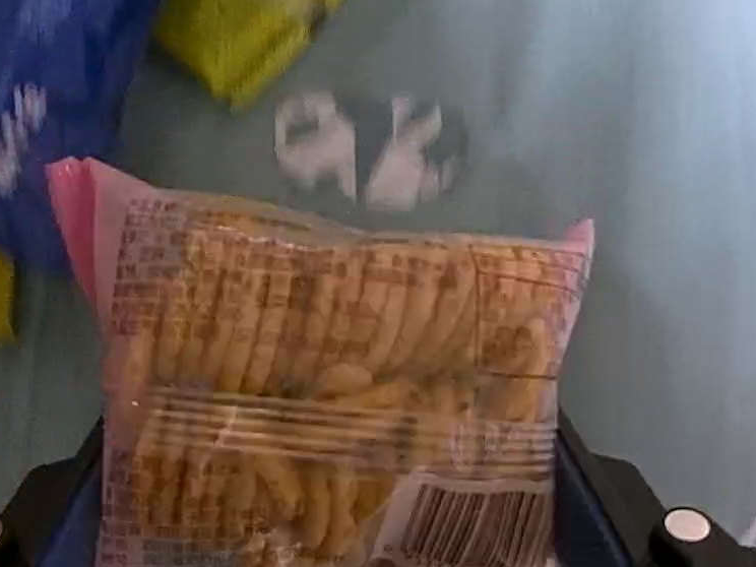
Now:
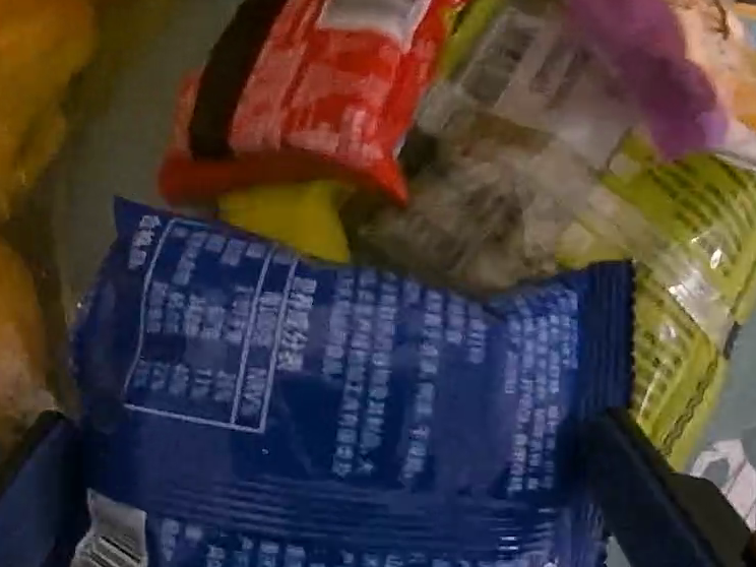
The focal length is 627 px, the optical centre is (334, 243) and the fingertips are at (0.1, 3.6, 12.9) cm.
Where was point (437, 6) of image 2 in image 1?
out of view
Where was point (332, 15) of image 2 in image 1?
out of view
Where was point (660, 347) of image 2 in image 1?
[220, 8]
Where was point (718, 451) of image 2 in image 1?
[306, 101]
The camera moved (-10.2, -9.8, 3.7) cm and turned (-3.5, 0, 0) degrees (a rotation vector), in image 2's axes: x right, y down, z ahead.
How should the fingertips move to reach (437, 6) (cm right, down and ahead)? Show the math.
Match in image 1: out of view, so can't triangulate
Depth ≈ 13.0 cm
Right of the camera ≈ 2.3 cm
Down from the camera ≈ -5.2 cm
From the fingertips = (right, down, depth) - fingertips = (2.3, -5.2, 13.0) - (0.1, 3.6, 12.9) = (2.2, -8.8, 0.1) cm
Between the fingers? no
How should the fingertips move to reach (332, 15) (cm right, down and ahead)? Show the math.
Match in image 1: out of view, so can't triangulate
Depth ≈ 12.5 cm
Right of the camera ≈ 0.0 cm
Down from the camera ≈ -4.8 cm
From the fingertips = (right, down, depth) - fingertips = (0.0, -4.8, 12.5) - (0.1, 3.6, 12.9) = (-0.1, -8.4, -0.4) cm
Between the fingers? no
